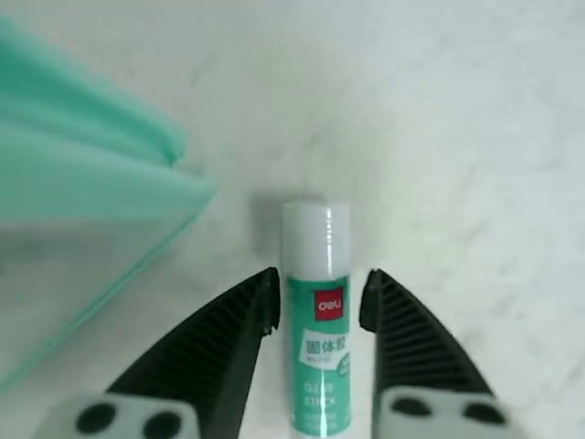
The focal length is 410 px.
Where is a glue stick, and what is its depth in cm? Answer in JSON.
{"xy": [315, 229], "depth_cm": 14.1}
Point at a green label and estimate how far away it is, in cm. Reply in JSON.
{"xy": [317, 304], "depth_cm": 14.4}
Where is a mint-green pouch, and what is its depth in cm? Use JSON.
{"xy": [74, 215], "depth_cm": 16.1}
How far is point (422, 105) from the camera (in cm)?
16.2
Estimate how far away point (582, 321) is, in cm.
17.7
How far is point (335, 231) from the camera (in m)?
0.142
